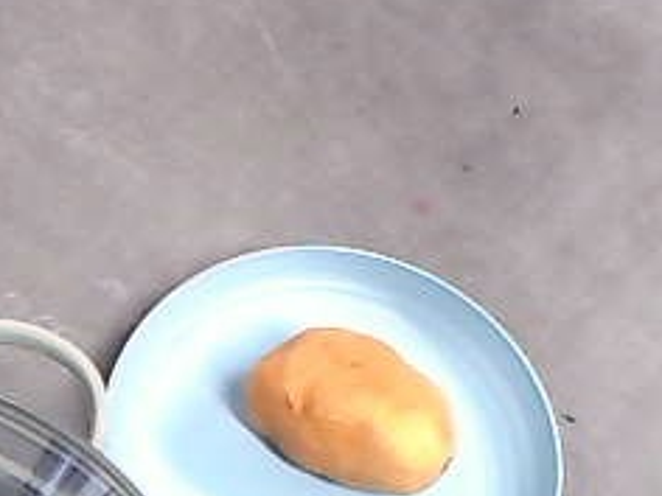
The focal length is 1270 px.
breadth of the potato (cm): 6.1
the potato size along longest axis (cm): 9.0
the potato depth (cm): 51.9
